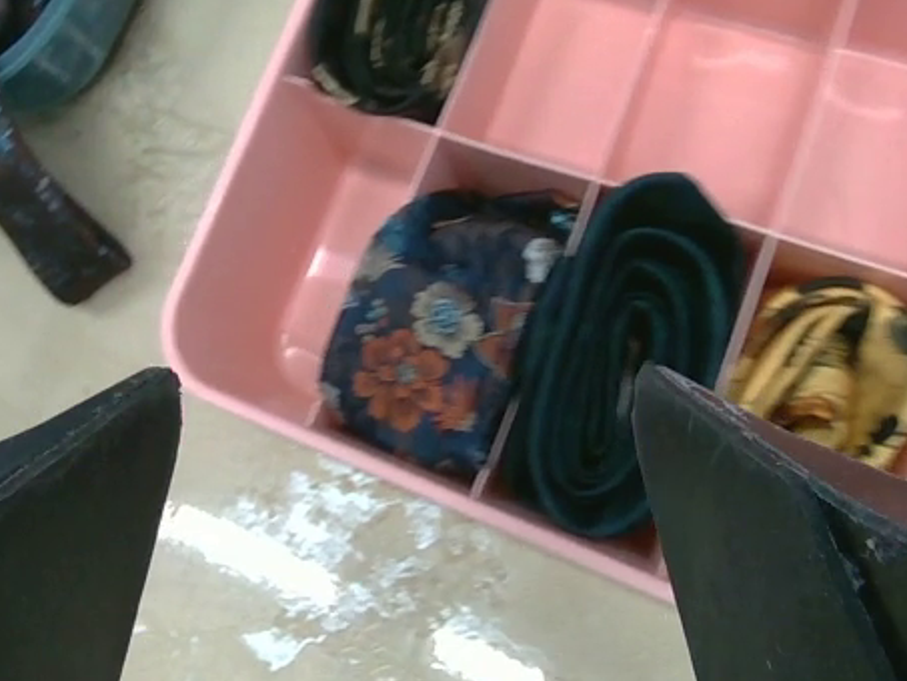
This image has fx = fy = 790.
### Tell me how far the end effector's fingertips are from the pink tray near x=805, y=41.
It measures 10.4 inches.

